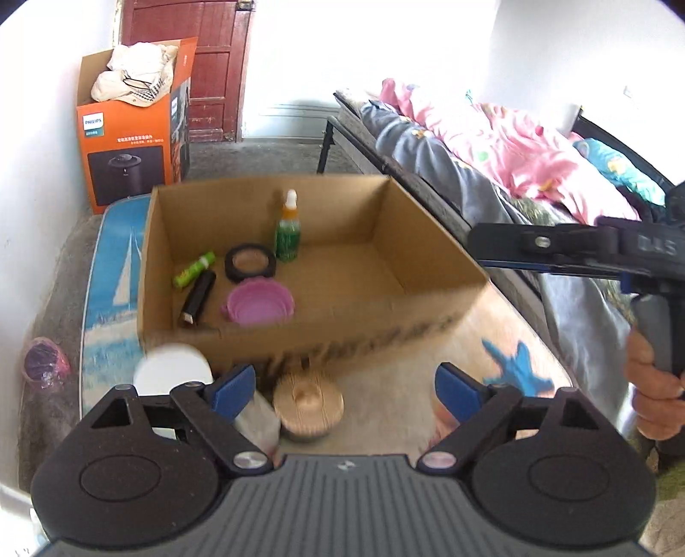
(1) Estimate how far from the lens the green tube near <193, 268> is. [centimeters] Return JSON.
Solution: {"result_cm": 35.5}
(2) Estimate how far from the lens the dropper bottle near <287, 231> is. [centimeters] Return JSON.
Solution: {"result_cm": 38.8}
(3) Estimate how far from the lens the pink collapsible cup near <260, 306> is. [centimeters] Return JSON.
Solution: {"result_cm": 35.3}
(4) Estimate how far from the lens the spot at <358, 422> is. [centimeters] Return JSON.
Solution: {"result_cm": 28.5}
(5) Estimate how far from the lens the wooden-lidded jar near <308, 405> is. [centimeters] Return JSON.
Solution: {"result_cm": 24.2}
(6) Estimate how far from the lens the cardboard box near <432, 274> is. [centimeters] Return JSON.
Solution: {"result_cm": 37.4}
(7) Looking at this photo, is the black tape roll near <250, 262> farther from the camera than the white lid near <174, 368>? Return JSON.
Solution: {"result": true}
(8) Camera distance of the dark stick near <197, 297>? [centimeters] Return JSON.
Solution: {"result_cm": 32.7}
